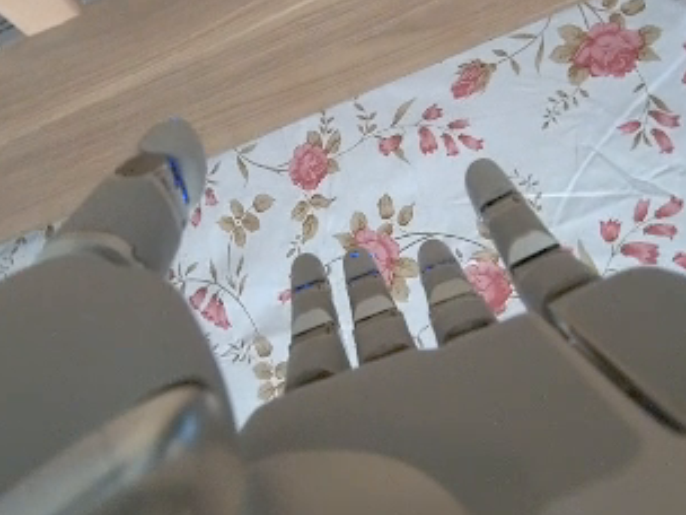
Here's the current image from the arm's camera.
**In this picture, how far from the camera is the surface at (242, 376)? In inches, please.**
20.9 in

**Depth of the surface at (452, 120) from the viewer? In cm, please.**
50.3 cm

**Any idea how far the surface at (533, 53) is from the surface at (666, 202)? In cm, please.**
17.5 cm

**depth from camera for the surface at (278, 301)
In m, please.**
0.529 m

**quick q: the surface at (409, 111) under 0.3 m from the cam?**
No

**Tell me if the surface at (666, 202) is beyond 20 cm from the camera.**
Yes

